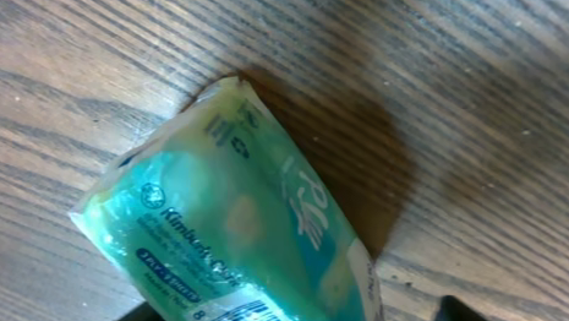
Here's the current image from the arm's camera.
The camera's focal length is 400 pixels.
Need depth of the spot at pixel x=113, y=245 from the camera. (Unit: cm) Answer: Approximately 6.5 centimetres
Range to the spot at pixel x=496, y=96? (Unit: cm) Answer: Approximately 9.3 centimetres
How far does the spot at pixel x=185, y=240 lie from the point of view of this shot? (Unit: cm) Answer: Approximately 6.4 centimetres
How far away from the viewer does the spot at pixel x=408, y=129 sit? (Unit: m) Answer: Approximately 0.101 metres
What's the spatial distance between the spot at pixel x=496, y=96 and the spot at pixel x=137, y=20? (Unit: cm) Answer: Approximately 9.0 centimetres
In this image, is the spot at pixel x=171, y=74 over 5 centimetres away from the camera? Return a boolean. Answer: True
